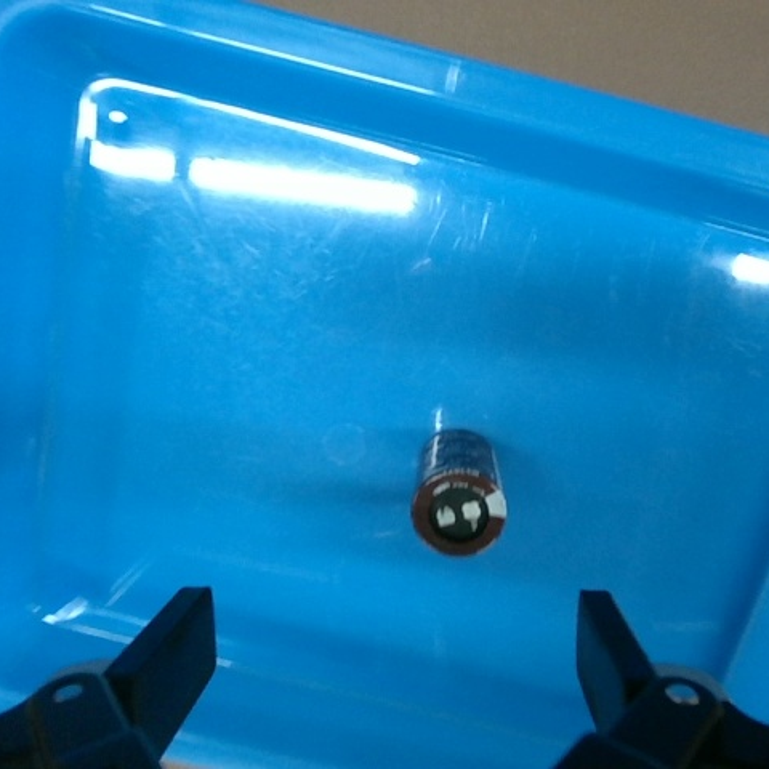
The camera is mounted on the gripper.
- Project the fingertip-to-capacitor at (460, 494) vector onto the approach axis: how long is it? [inches]
- 1.3 in
- The capacitor at (460, 494): how far above or below the gripper axis, as the wrist camera sees it? [inches]
- 1.1 in up
- Lateral offset direction of the capacitor at (460, 494) relative to the TCP: left or right?
- right
